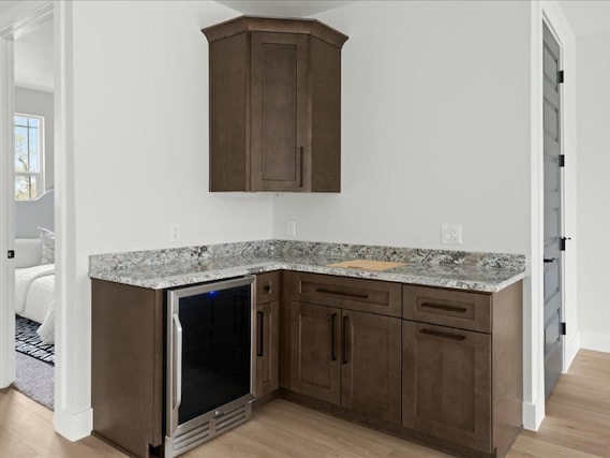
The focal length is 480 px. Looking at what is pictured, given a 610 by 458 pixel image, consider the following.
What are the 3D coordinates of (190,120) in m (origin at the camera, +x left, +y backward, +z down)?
(0.75, -3.16, -0.71)

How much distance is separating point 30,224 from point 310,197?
412 cm

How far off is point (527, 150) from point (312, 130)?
4.26ft

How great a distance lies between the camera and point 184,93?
3119 mm

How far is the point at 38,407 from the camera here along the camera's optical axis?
2.96 m

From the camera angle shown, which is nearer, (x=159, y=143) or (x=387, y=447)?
(x=387, y=447)

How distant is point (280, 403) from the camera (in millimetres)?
3010

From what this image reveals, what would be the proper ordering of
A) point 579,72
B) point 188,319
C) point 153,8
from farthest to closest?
point 579,72 > point 153,8 > point 188,319

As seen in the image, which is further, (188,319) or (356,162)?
(356,162)

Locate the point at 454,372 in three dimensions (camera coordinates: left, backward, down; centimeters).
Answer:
(-73, -234, 70)

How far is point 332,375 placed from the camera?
278 centimetres

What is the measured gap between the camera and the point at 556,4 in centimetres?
320

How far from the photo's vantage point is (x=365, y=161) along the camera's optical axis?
330cm

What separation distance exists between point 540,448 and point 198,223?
2381mm

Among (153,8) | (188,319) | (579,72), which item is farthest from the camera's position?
(579,72)

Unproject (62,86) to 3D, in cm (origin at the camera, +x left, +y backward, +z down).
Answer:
(129, -257, -76)

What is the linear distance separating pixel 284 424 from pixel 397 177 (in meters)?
1.67

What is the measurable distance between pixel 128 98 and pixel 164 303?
126cm

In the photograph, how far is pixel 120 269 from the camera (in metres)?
2.71

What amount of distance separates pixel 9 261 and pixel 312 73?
7.75ft

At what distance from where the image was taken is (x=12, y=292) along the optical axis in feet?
10.7

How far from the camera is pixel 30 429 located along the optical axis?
267 cm

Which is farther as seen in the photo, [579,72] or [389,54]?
[579,72]
